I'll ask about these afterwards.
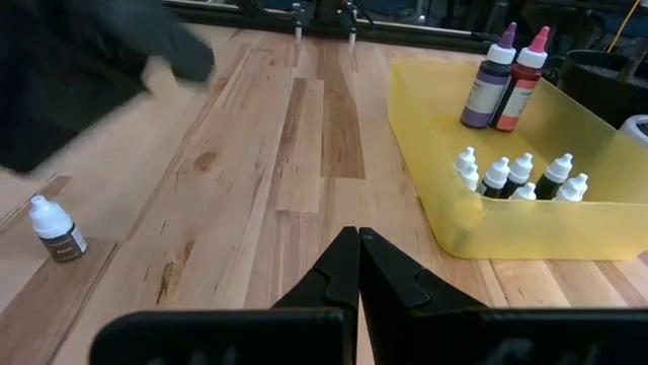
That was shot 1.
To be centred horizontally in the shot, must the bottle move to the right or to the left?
Right

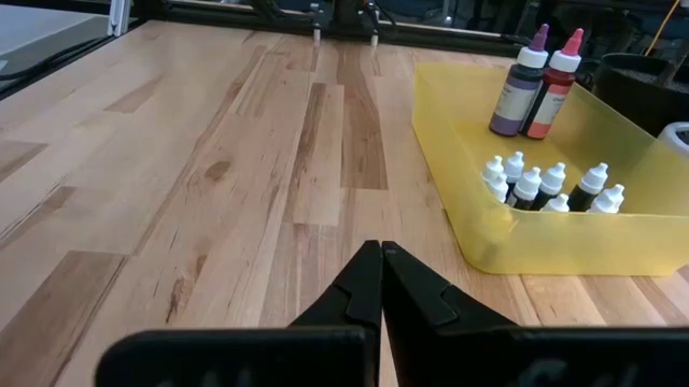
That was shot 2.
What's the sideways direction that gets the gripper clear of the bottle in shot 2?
Left

